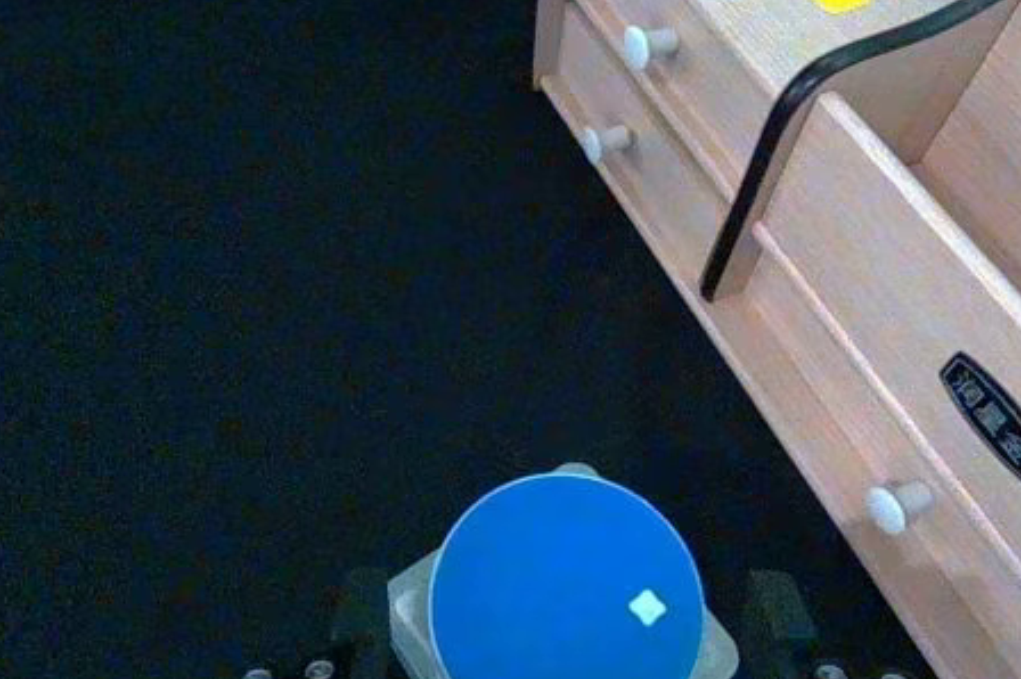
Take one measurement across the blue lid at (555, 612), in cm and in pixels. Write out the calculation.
Real size ≈ 5.2 cm
Endpoints: (429, 612), (703, 612)
Apparent size = 703 - 429 = 274 px
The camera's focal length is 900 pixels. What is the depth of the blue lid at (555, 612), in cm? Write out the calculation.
Depth = focal length · real size / apparent size = 900 · 5.2 / 274 = 17.1 cm
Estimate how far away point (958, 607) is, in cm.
22.3
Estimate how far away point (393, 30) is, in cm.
33.9
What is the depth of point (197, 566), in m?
0.225
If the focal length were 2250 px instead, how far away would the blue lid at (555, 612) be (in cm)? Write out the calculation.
Depth = focal length · real size / apparent size = 2250 · 5.2 / 274 = 42.7 cm
